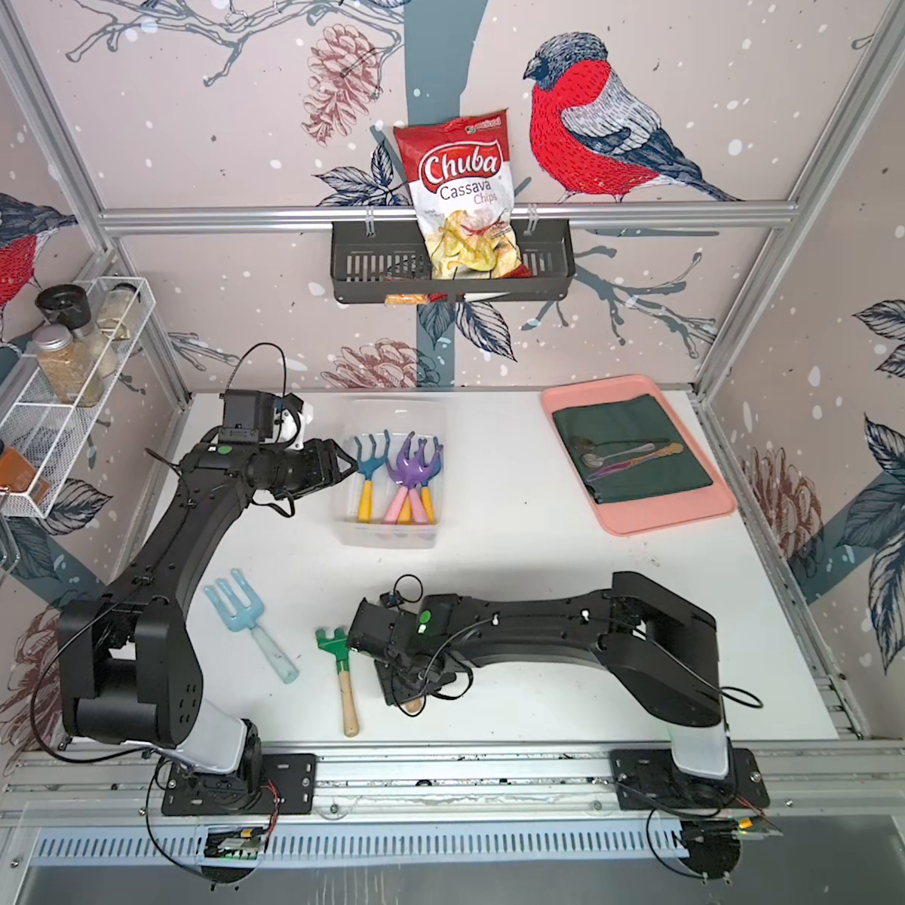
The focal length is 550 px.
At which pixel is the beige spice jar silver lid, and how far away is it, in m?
(73, 376), 0.736 m
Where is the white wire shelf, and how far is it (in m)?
(70, 369), 0.729 m
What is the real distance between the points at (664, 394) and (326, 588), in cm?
83.9
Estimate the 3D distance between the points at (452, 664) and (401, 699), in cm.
18.1
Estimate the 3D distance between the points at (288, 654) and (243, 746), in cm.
21.9
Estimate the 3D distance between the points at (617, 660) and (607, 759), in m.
0.43
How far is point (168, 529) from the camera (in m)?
0.52
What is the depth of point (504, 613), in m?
0.56
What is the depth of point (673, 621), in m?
0.49
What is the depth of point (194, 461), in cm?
60.7
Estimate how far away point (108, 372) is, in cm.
82.2
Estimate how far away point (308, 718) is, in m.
0.80
